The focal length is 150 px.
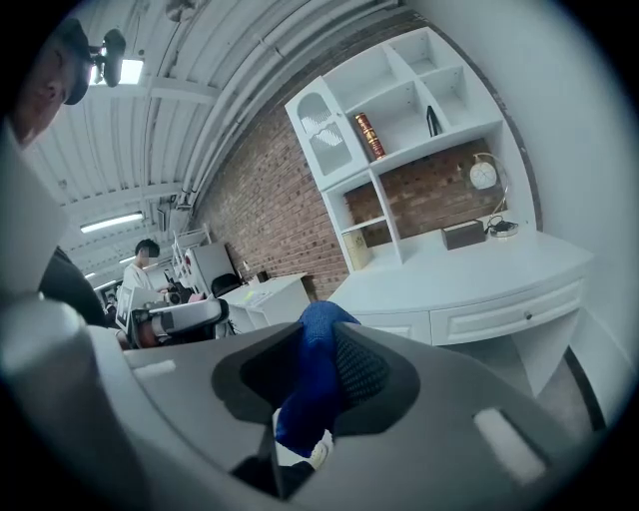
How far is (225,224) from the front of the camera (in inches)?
85.51

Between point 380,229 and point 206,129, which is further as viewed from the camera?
point 206,129

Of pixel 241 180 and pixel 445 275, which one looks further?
pixel 241 180

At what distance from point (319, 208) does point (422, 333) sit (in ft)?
3.609

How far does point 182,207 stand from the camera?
2.292 m

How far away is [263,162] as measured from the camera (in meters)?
1.400

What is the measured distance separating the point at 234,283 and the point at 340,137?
7.894 feet

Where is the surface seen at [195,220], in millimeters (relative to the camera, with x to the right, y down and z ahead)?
(-3042, -773, 3024)

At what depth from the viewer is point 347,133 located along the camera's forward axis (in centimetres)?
63.2

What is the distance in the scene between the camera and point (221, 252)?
2.228 metres

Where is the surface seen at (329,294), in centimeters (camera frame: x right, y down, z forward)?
(10.1, 42.5, 143.8)

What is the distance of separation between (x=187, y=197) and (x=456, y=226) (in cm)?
368.5

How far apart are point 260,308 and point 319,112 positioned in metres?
1.381

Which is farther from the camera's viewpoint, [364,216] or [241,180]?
[241,180]

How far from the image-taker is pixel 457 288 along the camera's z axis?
403mm

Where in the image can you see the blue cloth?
(306, 399)

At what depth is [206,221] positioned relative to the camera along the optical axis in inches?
102.53

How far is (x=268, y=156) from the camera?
1.346m
